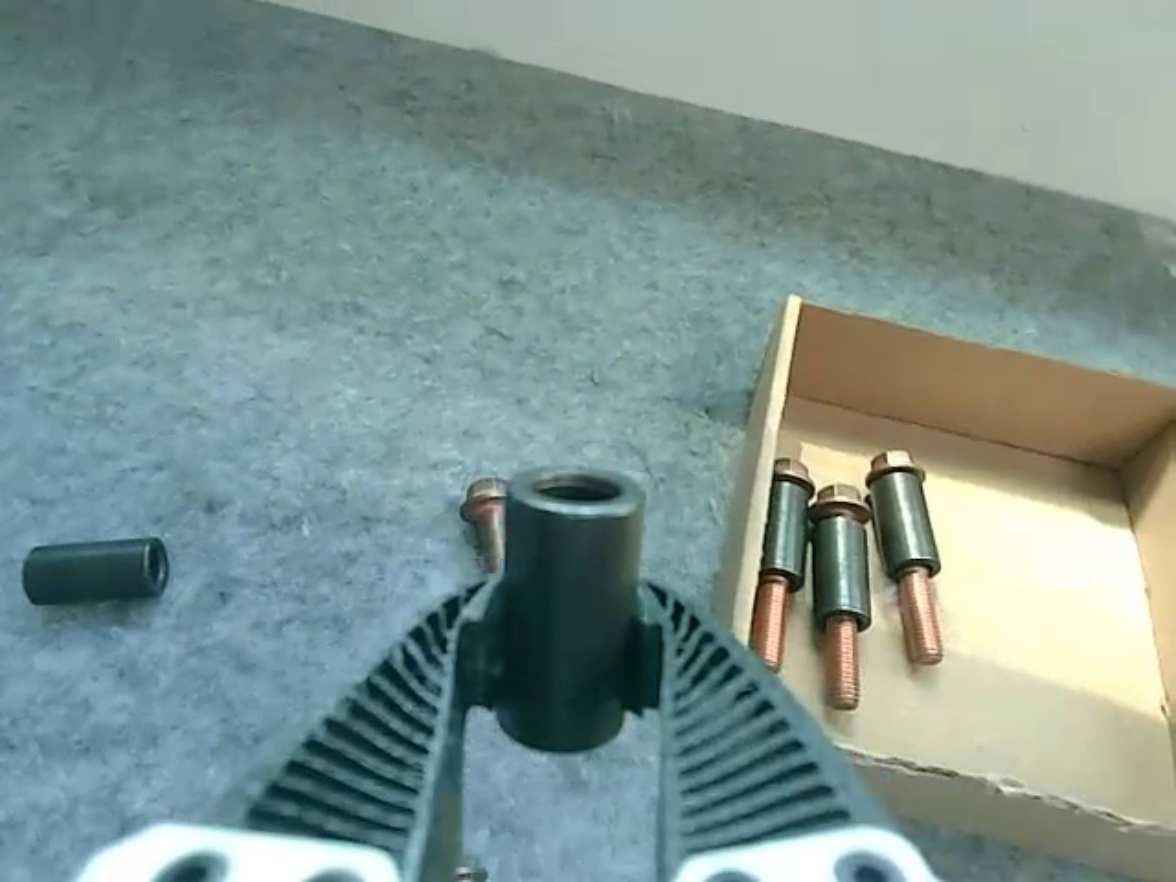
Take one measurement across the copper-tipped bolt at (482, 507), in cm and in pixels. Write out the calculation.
True span: about 2.7 cm
Opposite edges: (481, 561), (484, 478)
Apparent span = sqrt((484 - 481)^2 + (561 - 478)^2) = 83 px
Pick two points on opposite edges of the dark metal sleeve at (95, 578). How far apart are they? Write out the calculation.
True span: about 1.7 cm
Opposite edges: (93, 543), (97, 600)
Apparent span = sqrt((97 - 93)^2 + (600 - 543)^2) = 57 px
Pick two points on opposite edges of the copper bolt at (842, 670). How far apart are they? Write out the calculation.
True span: about 2.9 cm
Opposite edges: (842, 614), (842, 710)
Apparent span = 710 - 614 = 96 px
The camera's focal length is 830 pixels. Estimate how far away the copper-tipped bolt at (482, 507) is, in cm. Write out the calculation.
Distance = focal length * true span / apparent span = 830 * 2.7 / 83 = 27.0 cm
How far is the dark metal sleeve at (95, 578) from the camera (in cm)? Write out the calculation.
Distance = focal length * true span / apparent span = 830 * 1.7 / 57 = 24.8 cm
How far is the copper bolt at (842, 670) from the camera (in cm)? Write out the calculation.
Distance = focal length * true span / apparent span = 830 * 2.9 / 96 = 25.1 cm
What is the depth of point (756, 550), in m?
0.23
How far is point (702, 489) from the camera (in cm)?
30.1
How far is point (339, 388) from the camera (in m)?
0.31
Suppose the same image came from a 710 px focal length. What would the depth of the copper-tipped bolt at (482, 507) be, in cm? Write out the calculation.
Distance = focal length * true span / apparent span = 710 * 2.7 / 83 = 23.1 cm
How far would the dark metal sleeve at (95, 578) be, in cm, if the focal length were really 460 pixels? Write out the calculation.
Distance = focal length * true span / apparent span = 460 * 1.7 / 57 = 13.7 cm
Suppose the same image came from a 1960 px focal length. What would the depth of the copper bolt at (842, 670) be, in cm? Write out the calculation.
Distance = focal length * true span / apparent span = 1960 * 2.9 / 96 = 59.2 cm
